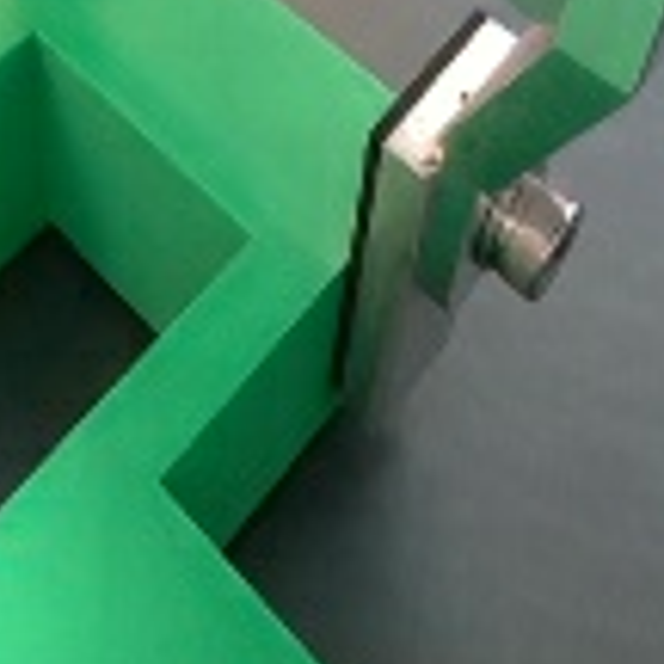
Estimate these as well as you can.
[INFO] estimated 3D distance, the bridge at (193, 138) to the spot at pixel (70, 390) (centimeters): 3.5
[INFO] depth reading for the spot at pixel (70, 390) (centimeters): 14.7
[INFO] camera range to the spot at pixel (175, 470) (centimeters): 12.0
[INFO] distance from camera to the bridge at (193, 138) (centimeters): 14.7
